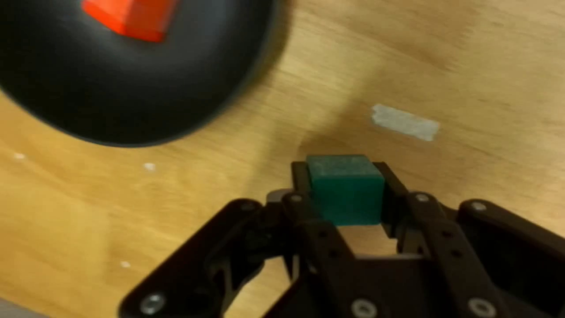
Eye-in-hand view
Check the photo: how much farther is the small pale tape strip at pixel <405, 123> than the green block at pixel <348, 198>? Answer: The small pale tape strip at pixel <405, 123> is 5.6cm farther back.
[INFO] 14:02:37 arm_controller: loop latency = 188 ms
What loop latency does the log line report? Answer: The log line reports a loop latency of 188 ms.
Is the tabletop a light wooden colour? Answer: Yes, the tabletop is a light wooden colour.
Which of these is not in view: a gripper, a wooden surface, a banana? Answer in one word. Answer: Banana
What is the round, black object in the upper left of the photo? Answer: It is a black bowl or dish.
